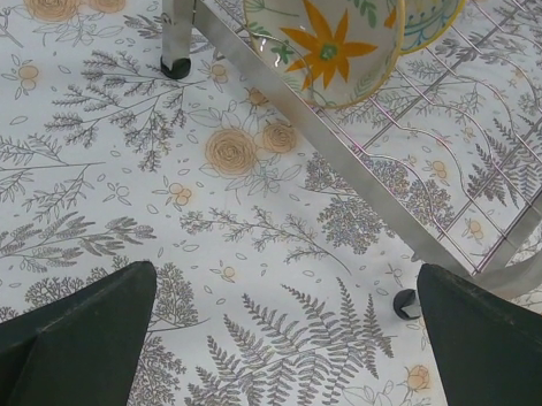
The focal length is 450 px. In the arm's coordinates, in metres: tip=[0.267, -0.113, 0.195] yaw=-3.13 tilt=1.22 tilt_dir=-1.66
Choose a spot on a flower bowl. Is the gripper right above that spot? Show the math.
Flower bowl: pixel (323, 5)
Going straight down, the gripper lands at: (219, 324)
Offset right in the image: about 0.054 m
Offset up in the image: about 0.219 m
Image right, in the arm's axes = (cos(yaw), sin(yaw)) = (cos(-3.13), sin(-3.13)) = (-1.000, -0.012)
Image up, in the arm's axes = (-sin(yaw), cos(yaw)) = (0.012, -1.000)
Move = offset right * image right + offset up * image up = 0.054 * (-1.000, -0.012) + 0.219 * (0.012, -1.000) = (-0.051, -0.220) m
Goal = tip + move = (0.267, -0.113) + (-0.051, -0.220) = (0.216, -0.333) m
Length of the move = sqrt((-0.051)^2 + (-0.220)^2) = 0.226 m
Lined up (within 0.02 m)? 0.226 >= 0.02, so no
